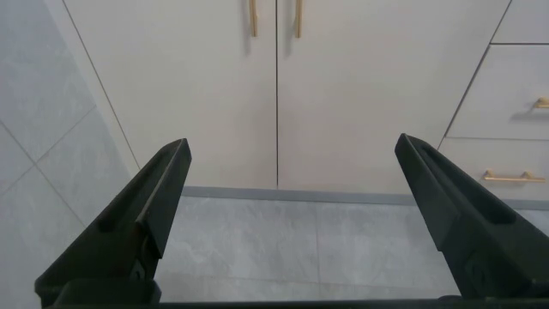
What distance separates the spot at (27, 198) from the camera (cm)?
50.0 cm

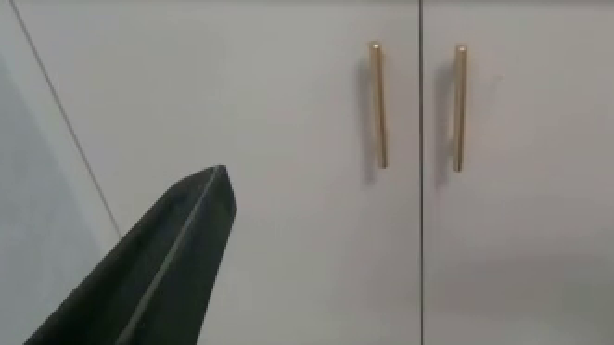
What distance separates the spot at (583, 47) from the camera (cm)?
53.5 cm

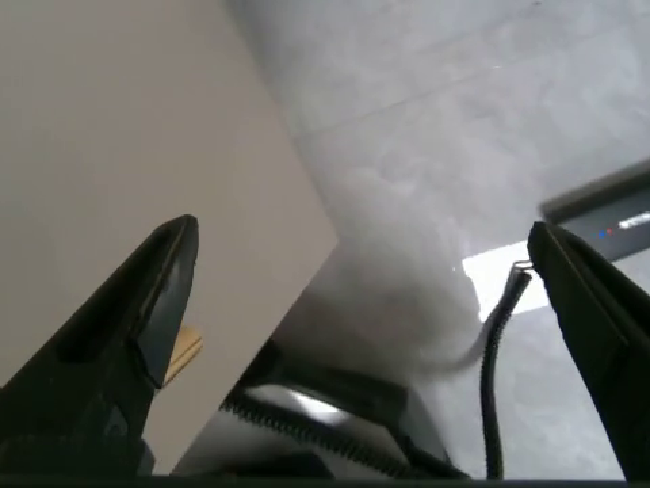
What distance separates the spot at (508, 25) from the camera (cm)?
62.4 cm

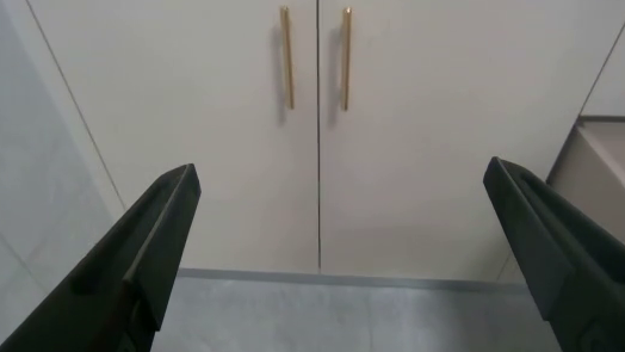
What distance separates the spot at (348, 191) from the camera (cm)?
72.1 cm

